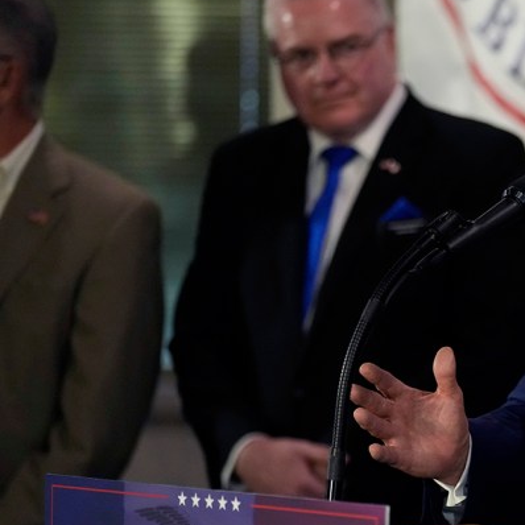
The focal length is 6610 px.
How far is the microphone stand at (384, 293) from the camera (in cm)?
656.2
